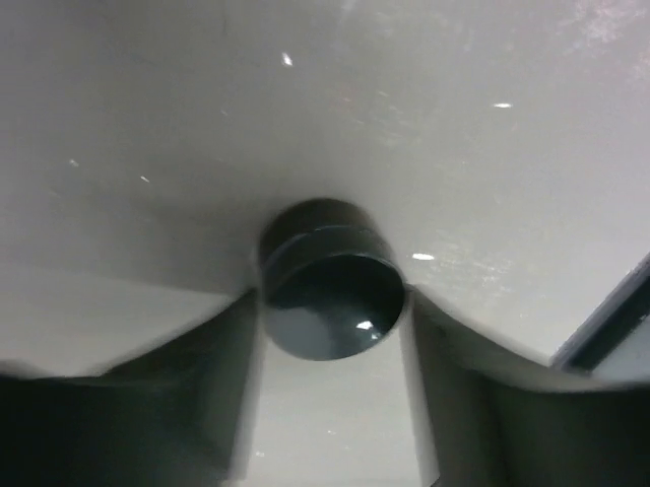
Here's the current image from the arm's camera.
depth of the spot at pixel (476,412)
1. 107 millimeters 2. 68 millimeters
2.

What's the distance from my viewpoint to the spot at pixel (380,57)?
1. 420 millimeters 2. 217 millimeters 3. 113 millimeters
3.

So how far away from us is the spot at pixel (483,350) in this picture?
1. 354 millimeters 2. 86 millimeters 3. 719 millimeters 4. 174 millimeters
2.

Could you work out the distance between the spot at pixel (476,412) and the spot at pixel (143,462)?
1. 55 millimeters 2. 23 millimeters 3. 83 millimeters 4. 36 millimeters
1.

